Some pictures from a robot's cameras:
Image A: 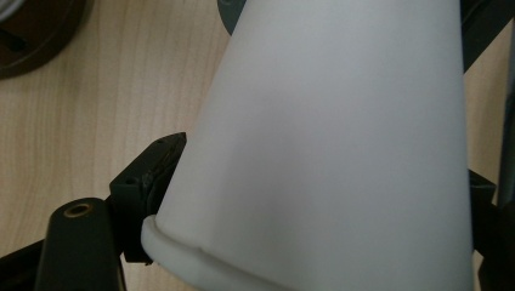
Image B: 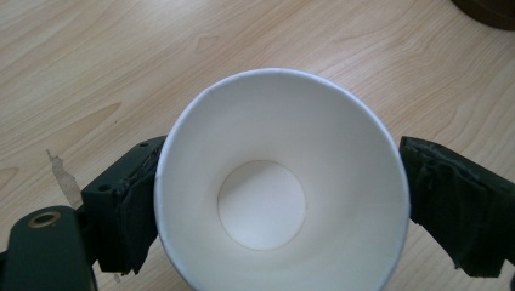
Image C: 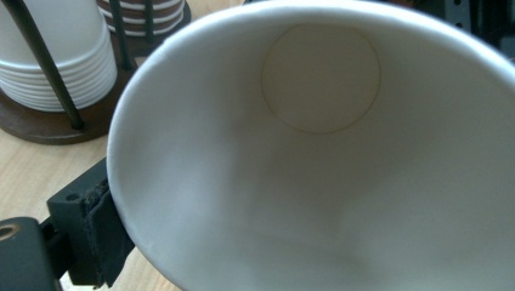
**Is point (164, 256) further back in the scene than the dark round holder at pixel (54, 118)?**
no

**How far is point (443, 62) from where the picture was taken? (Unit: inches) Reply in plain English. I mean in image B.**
I'd estimate 7.8 inches.

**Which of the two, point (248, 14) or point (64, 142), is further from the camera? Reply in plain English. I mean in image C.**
Point (64, 142) is deeper.

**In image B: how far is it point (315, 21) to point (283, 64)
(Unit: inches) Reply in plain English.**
About 1.9 inches apart.

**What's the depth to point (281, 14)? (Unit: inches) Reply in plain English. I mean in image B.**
Around 8.0 inches.

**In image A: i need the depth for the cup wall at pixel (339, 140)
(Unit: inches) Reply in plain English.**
Roughly 2.0 inches from the viewpoint.

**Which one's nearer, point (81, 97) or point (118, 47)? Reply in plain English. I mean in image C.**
point (81, 97)

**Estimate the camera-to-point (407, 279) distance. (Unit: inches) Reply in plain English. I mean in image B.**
Roughly 6.0 inches from the viewpoint.

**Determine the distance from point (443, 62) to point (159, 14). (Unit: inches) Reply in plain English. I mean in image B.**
Straight line: 8.6 inches.

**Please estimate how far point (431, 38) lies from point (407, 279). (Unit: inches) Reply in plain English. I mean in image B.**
7.0 inches

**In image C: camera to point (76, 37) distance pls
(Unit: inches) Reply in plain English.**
Close to 6.0 inches.

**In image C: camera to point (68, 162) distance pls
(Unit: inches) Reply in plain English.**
I'd estimate 7.3 inches.

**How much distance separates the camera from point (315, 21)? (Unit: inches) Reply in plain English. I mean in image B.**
Depth: 8.0 inches.

